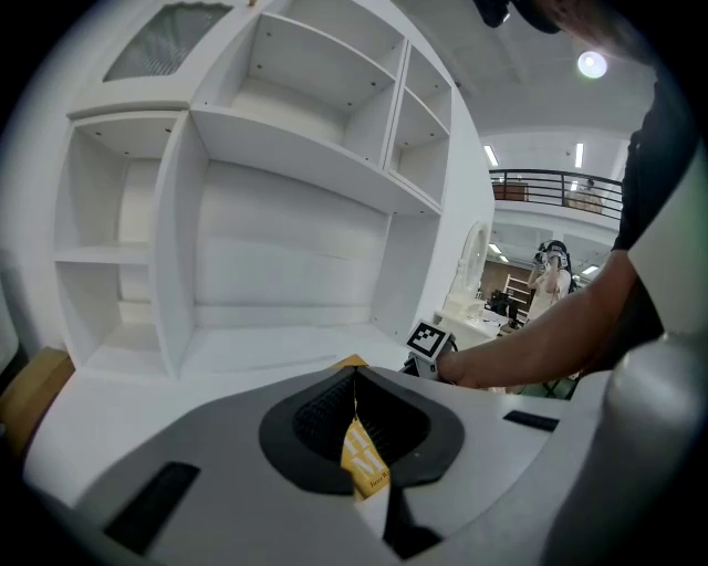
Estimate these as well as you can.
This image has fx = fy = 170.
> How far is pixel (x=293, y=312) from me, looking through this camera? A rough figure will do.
58 cm
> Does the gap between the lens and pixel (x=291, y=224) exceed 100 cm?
nope
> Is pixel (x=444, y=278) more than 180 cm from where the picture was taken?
nope
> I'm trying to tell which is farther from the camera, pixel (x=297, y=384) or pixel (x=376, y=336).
pixel (x=376, y=336)
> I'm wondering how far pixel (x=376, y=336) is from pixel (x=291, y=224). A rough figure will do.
53 cm
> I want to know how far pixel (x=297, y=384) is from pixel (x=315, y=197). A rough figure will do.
57 cm
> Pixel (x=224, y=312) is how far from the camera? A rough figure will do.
45 cm
